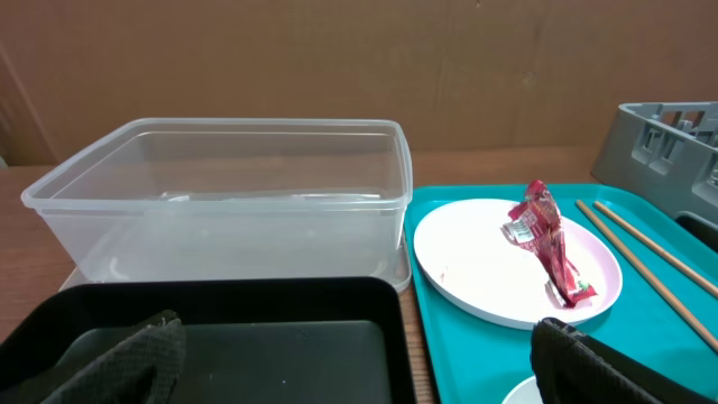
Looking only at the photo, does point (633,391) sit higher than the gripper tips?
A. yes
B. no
B. no

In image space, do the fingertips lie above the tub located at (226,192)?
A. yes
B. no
B. no

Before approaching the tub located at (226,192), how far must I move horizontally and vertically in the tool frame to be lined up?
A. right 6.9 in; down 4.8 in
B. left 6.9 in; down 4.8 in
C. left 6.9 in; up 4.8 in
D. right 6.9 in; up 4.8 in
B. left 6.9 in; down 4.8 in

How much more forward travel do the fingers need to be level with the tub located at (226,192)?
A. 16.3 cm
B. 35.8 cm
B. 35.8 cm

